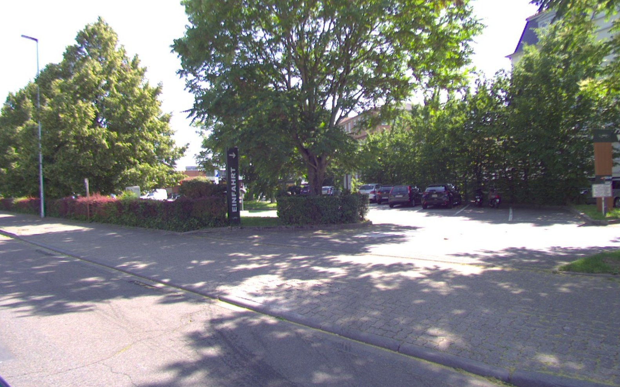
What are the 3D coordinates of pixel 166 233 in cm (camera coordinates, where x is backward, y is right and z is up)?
(-1338, -492, -134)

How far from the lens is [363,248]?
914cm

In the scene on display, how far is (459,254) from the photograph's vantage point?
25.6 ft

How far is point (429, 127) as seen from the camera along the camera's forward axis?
29.1 metres

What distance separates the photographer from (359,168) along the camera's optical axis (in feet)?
52.1

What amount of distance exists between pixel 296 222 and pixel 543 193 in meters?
14.4

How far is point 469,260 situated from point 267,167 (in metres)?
9.76

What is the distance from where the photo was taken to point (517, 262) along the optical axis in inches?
272

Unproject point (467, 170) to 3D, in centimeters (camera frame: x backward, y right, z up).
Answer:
(-2502, 1007, 141)

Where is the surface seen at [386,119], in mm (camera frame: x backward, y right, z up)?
(-20137, 3963, 3695)

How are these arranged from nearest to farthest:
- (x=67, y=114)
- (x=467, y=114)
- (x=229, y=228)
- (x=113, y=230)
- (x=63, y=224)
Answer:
1. (x=229, y=228)
2. (x=113, y=230)
3. (x=63, y=224)
4. (x=67, y=114)
5. (x=467, y=114)

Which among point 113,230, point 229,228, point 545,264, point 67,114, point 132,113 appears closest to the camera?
point 545,264

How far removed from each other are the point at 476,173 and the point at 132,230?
66.2 ft

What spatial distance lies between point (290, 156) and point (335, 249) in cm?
719

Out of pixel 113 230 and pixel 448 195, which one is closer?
pixel 113 230

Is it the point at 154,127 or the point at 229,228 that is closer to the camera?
the point at 229,228

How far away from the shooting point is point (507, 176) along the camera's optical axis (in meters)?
23.0

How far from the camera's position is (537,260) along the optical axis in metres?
6.88

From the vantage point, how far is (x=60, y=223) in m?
19.6

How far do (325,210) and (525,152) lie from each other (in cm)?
1171

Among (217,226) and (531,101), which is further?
(531,101)

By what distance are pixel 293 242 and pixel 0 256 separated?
25.1 feet

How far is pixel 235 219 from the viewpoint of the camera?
14.2 meters
